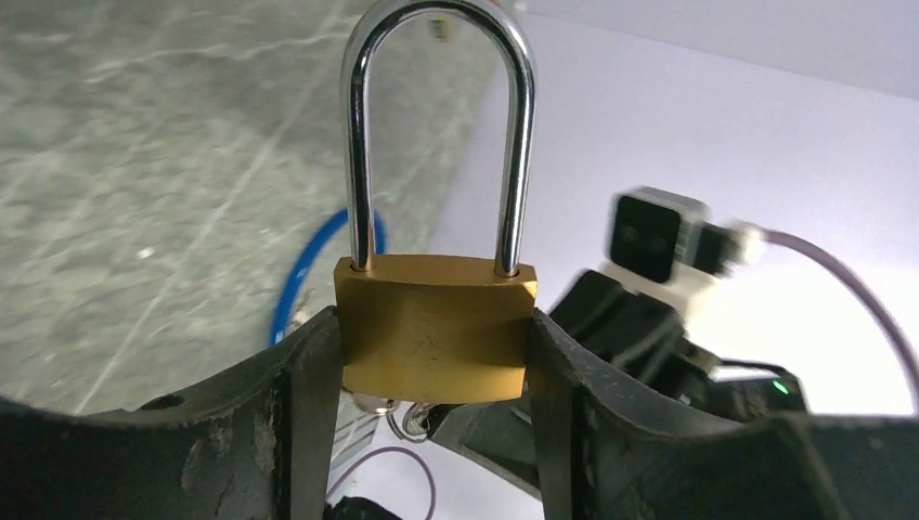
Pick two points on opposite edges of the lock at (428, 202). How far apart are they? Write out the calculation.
Physical size ~ 4.5 cm
Endpoints: (349, 202), (525, 202)
Apparent size = 525 - 349 = 176 px
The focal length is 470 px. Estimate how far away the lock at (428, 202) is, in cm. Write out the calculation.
Distance from the camera = focal length * physical size / apparent size = 470 * 4.5 / 176 = 12.0 cm
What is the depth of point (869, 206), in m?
0.654
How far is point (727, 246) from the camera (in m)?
0.224
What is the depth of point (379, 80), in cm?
43.6
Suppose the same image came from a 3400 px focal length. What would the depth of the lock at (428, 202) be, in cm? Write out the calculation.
Distance from the camera = focal length * physical size / apparent size = 3400 * 4.5 / 176 = 86.9 cm
